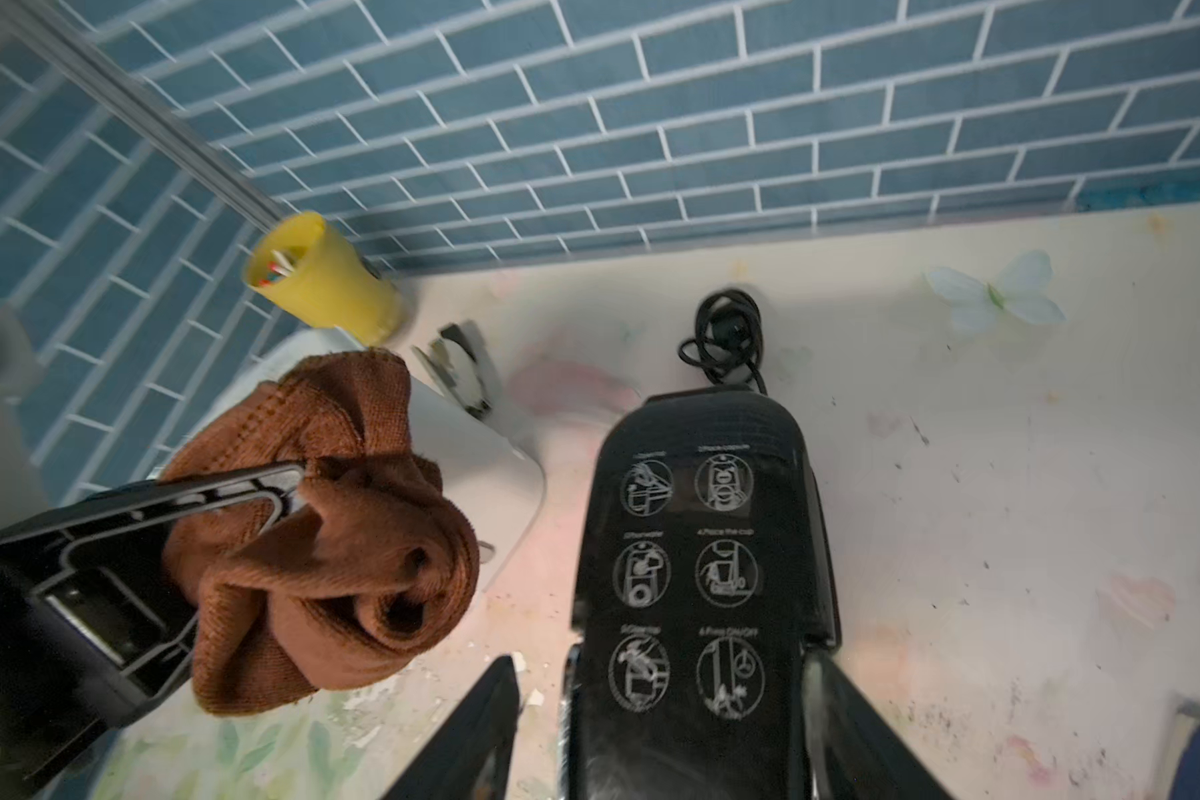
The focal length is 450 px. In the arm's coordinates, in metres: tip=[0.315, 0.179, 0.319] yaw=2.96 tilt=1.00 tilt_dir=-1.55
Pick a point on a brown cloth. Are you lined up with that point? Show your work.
Brown cloth: at (331, 595)
Spot straight below the gripper: (707, 678)
Error right in the picture ≈ -0.116 m
Error up in the picture ≈ 0.020 m
Picture right, in the arm's axes = (cos(yaw), sin(yaw)) = (cos(2.96), sin(2.96)) = (-0.984, 0.181)
Picture up, in the arm's axes = (-sin(yaw), cos(yaw)) = (-0.181, -0.984)
Move = error right * picture right + error up * picture up = -0.116 * (-0.984, 0.181) + 0.020 * (-0.181, -0.984) = (0.111, -0.041) m
Target = tip + move = (0.315, 0.179) + (0.111, -0.041) = (0.426, 0.138) m
Distance to move = sqrt(0.111^2 + (-0.041)^2) = 0.118 m
Lined up (within 0.02 m)? 0.118 >= 0.02, so no
